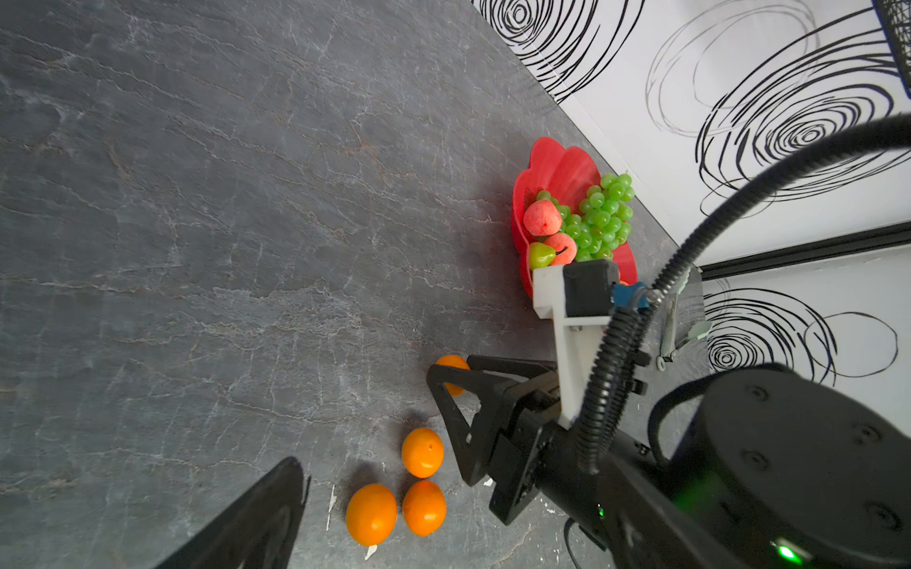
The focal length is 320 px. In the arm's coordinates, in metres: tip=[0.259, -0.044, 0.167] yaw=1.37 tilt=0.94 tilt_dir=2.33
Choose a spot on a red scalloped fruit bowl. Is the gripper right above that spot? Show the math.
Red scalloped fruit bowl: pixel (561, 170)
Where the gripper would land: (309, 416)
Error right in the picture: about 0.276 m
Error up in the picture: about 0.267 m
Picture right, in the arm's axes = (cos(yaw), sin(yaw)) = (cos(1.37), sin(1.37)) = (0.199, 0.980)
Picture up, in the arm's axes = (-sin(yaw), cos(yaw)) = (-0.980, 0.199)
Move = error right * picture right + error up * picture up = 0.276 * (0.199, 0.980) + 0.267 * (-0.980, 0.199) = (-0.207, 0.324) m
New position = tip + move = (0.259, -0.044) + (-0.207, 0.324) = (0.052, 0.280) m
Length of the move = sqrt((-0.207)^2 + 0.324^2) = 0.384 m
Lined up (within 0.02 m)? 0.384 >= 0.02, so no
